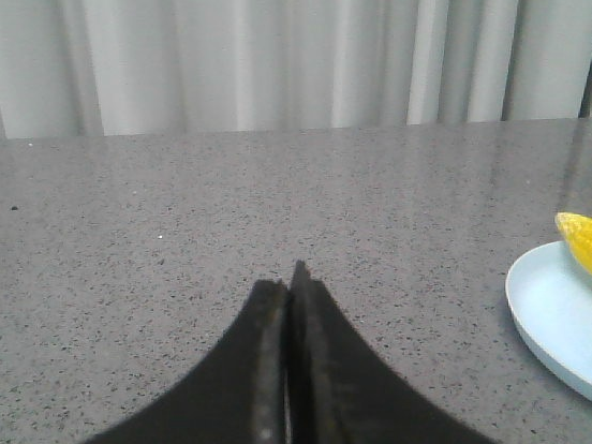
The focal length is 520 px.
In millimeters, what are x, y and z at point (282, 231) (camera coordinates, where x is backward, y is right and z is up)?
(-474, -12, -8)

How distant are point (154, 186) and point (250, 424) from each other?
0.520 m

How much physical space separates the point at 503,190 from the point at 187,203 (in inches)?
12.74

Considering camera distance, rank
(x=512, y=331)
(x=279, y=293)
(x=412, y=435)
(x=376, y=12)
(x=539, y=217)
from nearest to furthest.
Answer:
1. (x=412, y=435)
2. (x=279, y=293)
3. (x=512, y=331)
4. (x=539, y=217)
5. (x=376, y=12)

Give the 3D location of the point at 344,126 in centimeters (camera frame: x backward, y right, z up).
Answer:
(-73.0, 6.8, 13.4)

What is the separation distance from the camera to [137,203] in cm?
52.6

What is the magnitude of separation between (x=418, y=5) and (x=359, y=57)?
97 mm

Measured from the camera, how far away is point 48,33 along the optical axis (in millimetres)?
653

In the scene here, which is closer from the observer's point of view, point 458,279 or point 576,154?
point 458,279

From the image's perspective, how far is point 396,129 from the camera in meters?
0.720

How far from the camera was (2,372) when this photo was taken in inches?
12.86

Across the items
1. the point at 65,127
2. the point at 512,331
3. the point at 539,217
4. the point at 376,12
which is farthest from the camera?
the point at 65,127

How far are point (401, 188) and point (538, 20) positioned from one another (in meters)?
0.339

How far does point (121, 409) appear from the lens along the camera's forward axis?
0.302m

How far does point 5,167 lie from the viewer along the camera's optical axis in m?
0.609

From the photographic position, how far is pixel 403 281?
40.5 centimetres

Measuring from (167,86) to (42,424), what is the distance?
49.1 cm

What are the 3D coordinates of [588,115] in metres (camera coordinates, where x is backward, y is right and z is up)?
(-0.763, 0.422, 0.154)

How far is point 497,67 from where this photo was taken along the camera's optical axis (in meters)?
0.706

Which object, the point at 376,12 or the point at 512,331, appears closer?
the point at 512,331

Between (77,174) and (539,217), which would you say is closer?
(539,217)

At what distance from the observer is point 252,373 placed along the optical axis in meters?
0.079

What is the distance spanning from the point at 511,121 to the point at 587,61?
4.94 inches
